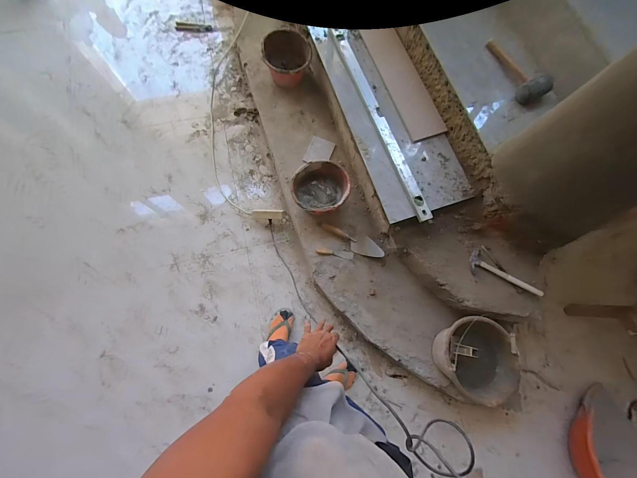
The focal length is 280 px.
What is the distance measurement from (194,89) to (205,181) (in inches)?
21.58

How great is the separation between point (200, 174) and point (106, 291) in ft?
2.351

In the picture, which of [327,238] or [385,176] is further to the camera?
[327,238]

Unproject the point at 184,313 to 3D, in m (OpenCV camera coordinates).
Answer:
(-0.631, 0.353, 1.331)

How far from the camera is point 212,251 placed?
1.422m

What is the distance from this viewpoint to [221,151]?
4.993ft

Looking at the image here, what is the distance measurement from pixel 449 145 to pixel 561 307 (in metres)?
1.006

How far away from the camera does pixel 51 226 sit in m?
1.405

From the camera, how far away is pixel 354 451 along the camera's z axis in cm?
34.7

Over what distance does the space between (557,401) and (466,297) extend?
0.738 metres

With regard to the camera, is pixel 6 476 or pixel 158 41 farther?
pixel 158 41

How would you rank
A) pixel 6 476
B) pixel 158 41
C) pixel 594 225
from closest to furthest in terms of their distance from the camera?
pixel 594 225
pixel 6 476
pixel 158 41

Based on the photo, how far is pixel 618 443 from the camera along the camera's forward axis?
4.313 feet

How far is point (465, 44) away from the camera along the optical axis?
104.4 cm

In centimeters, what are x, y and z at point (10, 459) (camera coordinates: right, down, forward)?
(-140.0, 100.0, 127.9)

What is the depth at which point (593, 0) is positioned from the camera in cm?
91.8

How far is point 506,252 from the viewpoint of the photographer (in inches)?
45.33

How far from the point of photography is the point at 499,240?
1.140 m

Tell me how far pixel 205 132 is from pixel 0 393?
152.8cm

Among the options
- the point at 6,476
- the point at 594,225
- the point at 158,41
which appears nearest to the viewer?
the point at 594,225

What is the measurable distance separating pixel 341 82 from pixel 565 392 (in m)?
1.711

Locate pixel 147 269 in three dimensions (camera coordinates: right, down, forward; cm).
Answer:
(-82.6, 14.8, 136.5)
